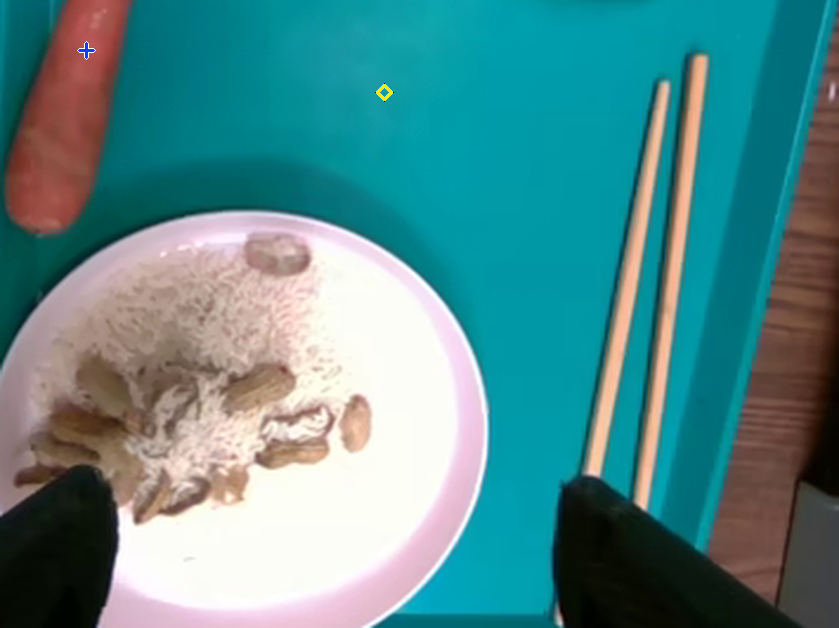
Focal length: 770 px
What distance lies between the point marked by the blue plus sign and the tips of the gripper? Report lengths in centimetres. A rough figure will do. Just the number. 20
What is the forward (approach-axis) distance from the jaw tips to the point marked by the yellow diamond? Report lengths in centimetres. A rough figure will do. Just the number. 21
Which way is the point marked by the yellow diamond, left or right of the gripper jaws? right
